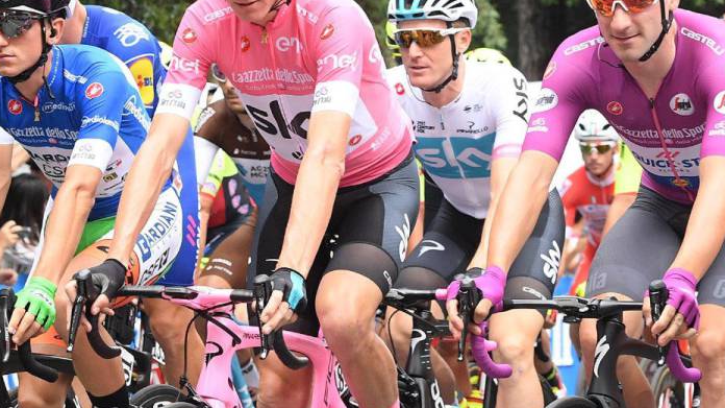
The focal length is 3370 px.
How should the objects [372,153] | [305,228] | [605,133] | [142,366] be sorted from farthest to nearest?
[605,133] > [142,366] > [372,153] > [305,228]

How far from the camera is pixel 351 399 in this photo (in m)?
12.1

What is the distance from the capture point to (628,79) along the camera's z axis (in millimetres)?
11940

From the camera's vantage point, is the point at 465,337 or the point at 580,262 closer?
the point at 465,337

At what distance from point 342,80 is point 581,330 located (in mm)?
1187

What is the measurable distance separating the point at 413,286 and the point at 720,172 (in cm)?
334

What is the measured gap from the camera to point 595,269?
12.1 meters

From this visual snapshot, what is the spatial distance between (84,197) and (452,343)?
17.6 feet

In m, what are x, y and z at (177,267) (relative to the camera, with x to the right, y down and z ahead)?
(-0.74, 0.26, 13.59)

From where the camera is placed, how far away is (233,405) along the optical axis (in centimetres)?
1037

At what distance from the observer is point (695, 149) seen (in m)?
12.1

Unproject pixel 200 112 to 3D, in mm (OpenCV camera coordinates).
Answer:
(-831, -471, 17340)

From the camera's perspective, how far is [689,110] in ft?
38.8

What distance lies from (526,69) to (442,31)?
38200mm

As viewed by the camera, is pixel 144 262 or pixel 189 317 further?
pixel 189 317

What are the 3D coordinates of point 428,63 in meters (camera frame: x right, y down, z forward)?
(0.30, -0.64, 15.26)

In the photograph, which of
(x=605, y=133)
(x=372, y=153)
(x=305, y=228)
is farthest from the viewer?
(x=605, y=133)

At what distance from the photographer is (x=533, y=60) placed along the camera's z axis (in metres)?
54.2

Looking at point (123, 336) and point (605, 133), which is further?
point (605, 133)

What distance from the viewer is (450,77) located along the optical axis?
15.4 meters

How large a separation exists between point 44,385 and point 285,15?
1634mm

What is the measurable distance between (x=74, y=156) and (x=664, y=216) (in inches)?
94.1

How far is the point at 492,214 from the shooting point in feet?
38.6
